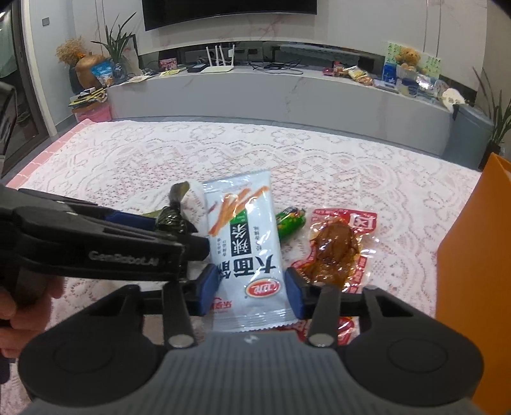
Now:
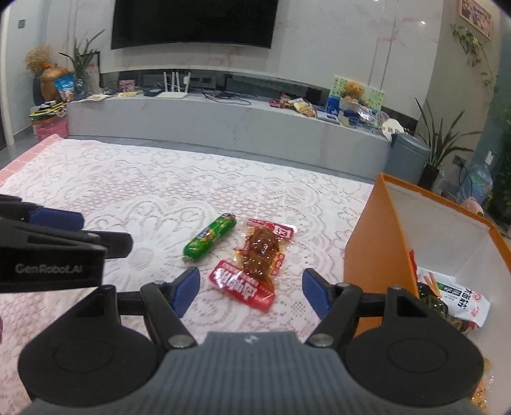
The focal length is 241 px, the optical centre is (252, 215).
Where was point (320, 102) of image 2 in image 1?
[374, 72]
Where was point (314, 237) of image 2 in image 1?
[401, 235]
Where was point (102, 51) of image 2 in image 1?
[137, 33]
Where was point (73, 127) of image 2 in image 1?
[116, 111]
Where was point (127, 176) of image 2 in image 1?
[159, 157]
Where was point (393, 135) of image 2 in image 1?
[454, 106]
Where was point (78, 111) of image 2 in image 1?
[119, 95]
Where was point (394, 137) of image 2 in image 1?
[456, 108]
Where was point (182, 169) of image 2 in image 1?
[228, 145]
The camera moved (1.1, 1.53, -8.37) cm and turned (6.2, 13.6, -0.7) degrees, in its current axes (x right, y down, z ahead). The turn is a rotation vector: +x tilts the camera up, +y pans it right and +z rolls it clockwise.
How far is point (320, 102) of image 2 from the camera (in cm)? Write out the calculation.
Match in image 1: (374, 72)
Lens distortion: too large to triangulate
Depth ≈ 149.0 cm
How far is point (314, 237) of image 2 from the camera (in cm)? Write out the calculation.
Match in image 1: (401, 235)
Lens distortion: too large to triangulate
Depth ≈ 31.2 cm
